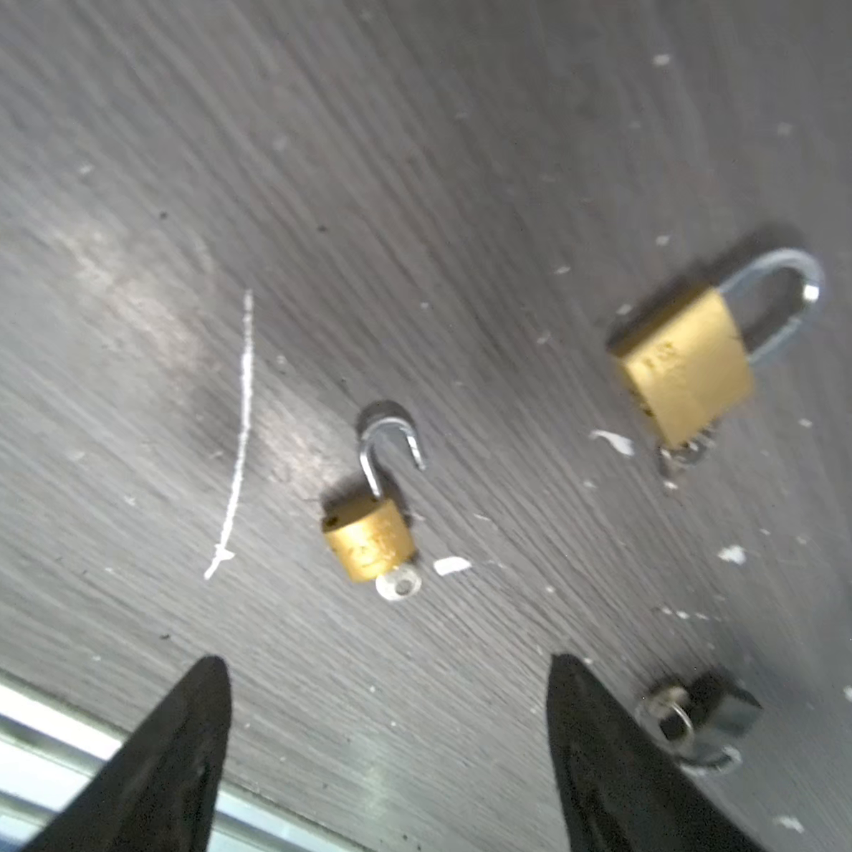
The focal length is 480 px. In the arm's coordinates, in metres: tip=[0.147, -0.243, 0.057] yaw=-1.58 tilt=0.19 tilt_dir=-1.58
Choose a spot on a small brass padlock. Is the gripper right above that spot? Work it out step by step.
Small brass padlock: pixel (369, 539)
Spot straight below the gripper: (349, 545)
Gap right in the picture: about 0.006 m
Gap up in the picture: about 0.001 m
Picture right, in the arm's axes = (cos(yaw), sin(yaw)) = (cos(-1.58), sin(-1.58)) = (-0.009, -1.000)
Picture up, in the arm's axes = (-sin(yaw), cos(yaw)) = (1.000, -0.009)
Move = gap right * picture right + gap up * picture up = 0.006 * (-0.009, -1.000) + 0.001 * (1.000, -0.009) = (0.001, -0.006) m
New position = tip + move = (0.147, -0.243) + (0.001, -0.006) = (0.148, -0.249) m
Length of the move = sqrt(0.001^2 + (-0.006)^2) = 0.006 m
Lined up (within 0.02 m)? 0.006 < 0.02, so yes
